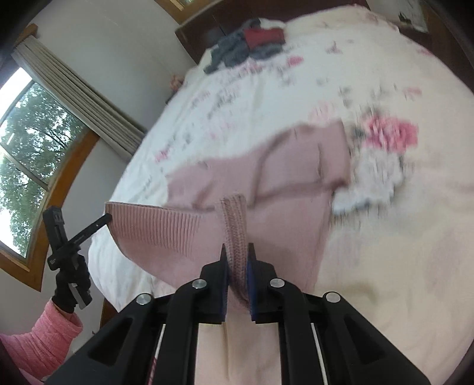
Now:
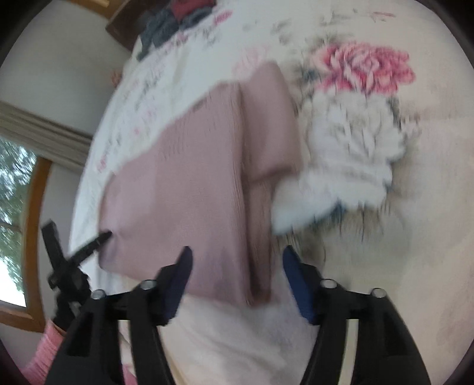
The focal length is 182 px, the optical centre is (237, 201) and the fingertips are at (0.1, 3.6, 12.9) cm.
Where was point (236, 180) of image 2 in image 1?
[315, 189]
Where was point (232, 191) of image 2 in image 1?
[313, 195]
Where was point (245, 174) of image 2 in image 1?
[319, 184]
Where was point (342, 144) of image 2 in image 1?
[371, 175]
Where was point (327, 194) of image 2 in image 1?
[362, 196]
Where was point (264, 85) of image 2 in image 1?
[334, 135]
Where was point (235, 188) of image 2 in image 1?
[314, 193]
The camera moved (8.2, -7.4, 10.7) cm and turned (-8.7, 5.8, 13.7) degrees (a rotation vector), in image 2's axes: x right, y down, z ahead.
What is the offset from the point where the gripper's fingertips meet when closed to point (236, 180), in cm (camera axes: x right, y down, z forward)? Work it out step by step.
In image 1: (315, 189)
Lens distortion: too large to triangulate
Depth ≈ 15.8 cm
Right of the camera = (x - centre x) * depth / focal length = (236 - 237) * 15.8 / 182 = -0.1 cm
Down from the camera = (y - centre y) * depth / focal length = (180 - 201) * 15.8 / 182 = -1.8 cm
Offset = (right, down, depth) - fingertips = (-0.1, -1.8, 15.8) - (0.1, 3.6, 12.9) = (-0.2, -5.4, 2.9) cm
Between the fingers? no
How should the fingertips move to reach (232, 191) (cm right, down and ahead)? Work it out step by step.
In image 1: (313, 195)
Lens distortion: too large to triangulate
Depth ≈ 15.8 cm
Right of the camera = (x - centre x) * depth / focal length = (232 - 237) * 15.8 / 182 = -0.4 cm
Down from the camera = (y - centre y) * depth / focal length = (191 - 201) * 15.8 / 182 = -0.9 cm
Offset = (right, down, depth) - fingertips = (-0.4, -0.9, 15.8) - (0.1, 3.6, 12.9) = (-0.5, -4.5, 2.9) cm
Between the fingers? no
